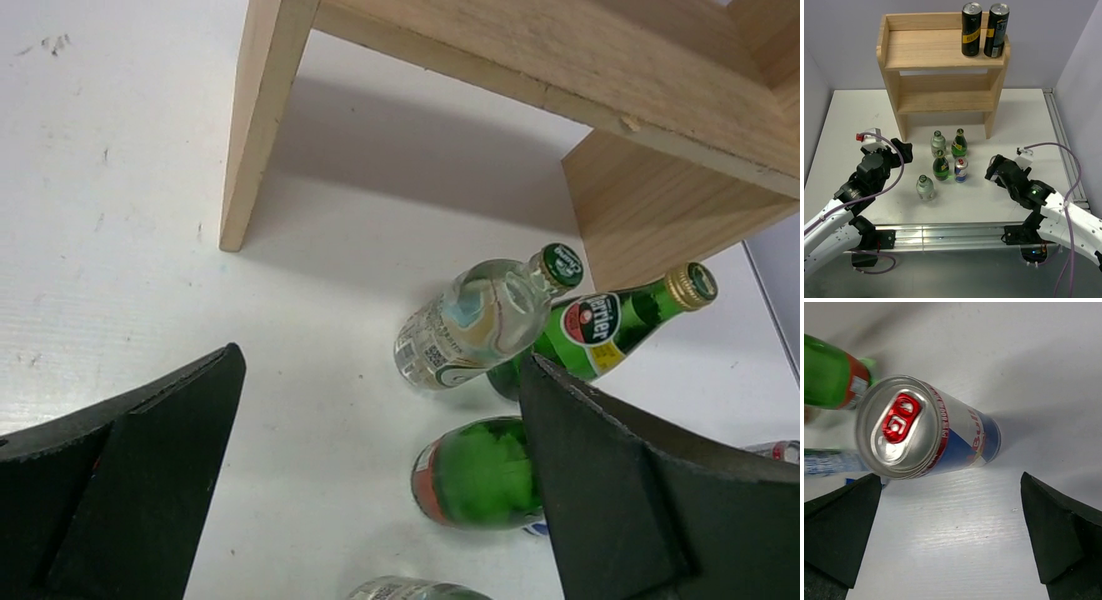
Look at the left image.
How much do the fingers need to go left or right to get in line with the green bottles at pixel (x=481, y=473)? That's 54 millimeters to the right.
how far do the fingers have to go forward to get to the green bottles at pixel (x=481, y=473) Approximately 22 millimeters.
